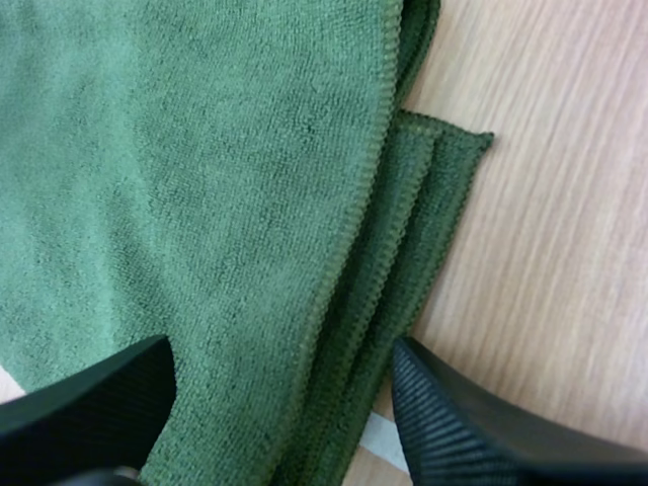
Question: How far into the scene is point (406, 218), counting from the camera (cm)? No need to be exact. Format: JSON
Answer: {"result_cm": 12}

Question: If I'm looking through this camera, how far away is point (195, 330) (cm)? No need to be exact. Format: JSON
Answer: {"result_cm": 14}

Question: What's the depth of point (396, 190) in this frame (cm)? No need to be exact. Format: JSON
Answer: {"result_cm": 12}

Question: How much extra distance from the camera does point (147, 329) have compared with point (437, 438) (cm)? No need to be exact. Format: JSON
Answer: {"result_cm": 8}

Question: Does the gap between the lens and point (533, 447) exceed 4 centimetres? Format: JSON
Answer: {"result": true}

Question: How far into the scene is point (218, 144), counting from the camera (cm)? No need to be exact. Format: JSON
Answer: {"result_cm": 16}

